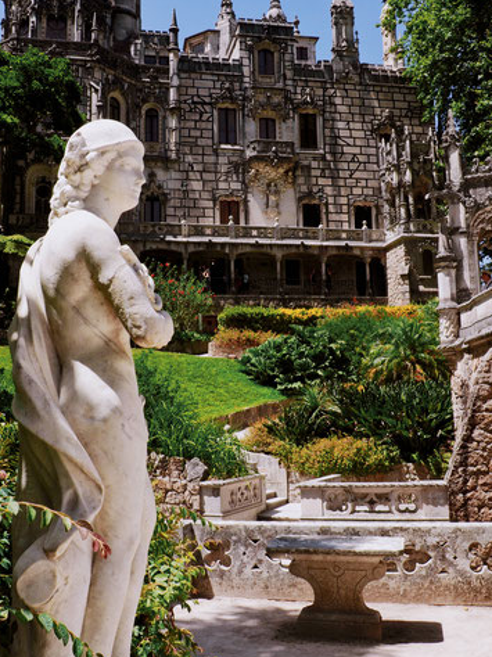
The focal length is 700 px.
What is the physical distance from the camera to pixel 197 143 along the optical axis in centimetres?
3809

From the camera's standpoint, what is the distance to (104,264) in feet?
8.95

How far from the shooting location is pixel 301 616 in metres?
8.01

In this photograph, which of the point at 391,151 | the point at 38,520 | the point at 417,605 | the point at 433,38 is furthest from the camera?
the point at 391,151

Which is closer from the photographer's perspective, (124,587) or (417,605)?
(124,587)

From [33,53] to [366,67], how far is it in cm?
1911

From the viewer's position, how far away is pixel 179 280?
31.9 m

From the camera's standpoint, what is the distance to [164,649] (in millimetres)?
4169

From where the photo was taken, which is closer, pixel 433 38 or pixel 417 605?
pixel 417 605

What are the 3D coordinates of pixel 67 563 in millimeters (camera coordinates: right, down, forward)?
(-647, 849, 2533)

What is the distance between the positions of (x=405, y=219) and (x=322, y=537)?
28012 millimetres

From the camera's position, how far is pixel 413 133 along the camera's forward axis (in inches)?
1559

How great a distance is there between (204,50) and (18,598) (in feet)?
175

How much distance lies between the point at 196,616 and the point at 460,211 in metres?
11.4

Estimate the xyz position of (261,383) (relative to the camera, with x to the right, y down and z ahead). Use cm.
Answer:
(50, 179, 2291)

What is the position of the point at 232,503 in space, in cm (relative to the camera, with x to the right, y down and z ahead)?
(-23, 283, 1135)

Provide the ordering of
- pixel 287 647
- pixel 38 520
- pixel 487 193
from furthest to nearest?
pixel 487 193 > pixel 287 647 > pixel 38 520

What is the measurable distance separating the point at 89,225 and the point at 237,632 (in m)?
6.29

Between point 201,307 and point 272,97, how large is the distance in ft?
52.3

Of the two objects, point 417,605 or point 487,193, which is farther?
point 487,193

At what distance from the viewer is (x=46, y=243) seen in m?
2.81

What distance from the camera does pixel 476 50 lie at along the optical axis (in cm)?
2690

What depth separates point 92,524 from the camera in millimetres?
2607
